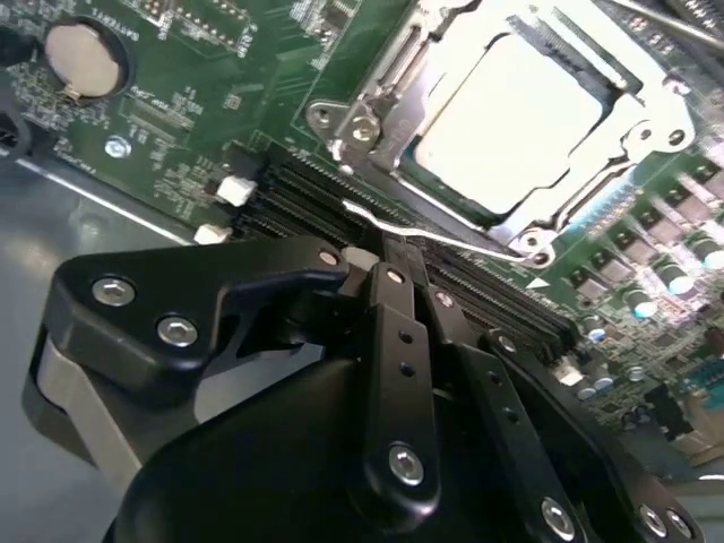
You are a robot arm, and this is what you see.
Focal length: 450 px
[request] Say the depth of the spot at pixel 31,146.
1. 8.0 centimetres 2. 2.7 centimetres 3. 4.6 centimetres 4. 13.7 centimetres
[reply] 4. 13.7 centimetres
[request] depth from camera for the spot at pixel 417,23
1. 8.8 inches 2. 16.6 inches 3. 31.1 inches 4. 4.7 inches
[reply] 4. 4.7 inches
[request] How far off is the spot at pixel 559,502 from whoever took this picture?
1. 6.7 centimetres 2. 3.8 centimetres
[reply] 1. 6.7 centimetres
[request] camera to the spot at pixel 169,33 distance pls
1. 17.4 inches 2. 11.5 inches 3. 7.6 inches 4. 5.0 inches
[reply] 4. 5.0 inches
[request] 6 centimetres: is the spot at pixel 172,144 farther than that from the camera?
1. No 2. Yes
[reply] 2. Yes
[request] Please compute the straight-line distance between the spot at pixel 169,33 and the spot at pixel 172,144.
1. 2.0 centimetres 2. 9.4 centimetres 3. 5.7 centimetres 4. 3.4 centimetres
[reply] 4. 3.4 centimetres
